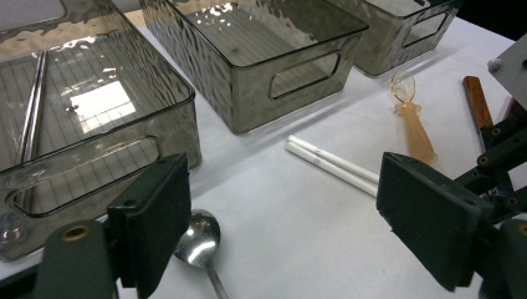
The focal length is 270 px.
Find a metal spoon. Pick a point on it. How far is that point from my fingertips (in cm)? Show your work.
Where the fingertips would meet: at (286, 167), depth ≈ 11.4 cm
Metal spoon: at (198, 244), depth ≈ 18.0 cm
Forward = object depth − fingertip depth = 18.0 − 11.4 = 6.6 cm
Right of the fingertips ≈ -5.3 cm
Down from the fingertips ≈ 5.6 cm
Straight-line distance = √(forward² + right² + down²) = √(6.6² + (-5.3)² + 5.6²) = 10.1 cm
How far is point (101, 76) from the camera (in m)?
0.30
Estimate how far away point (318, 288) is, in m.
0.18
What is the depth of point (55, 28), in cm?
31.9
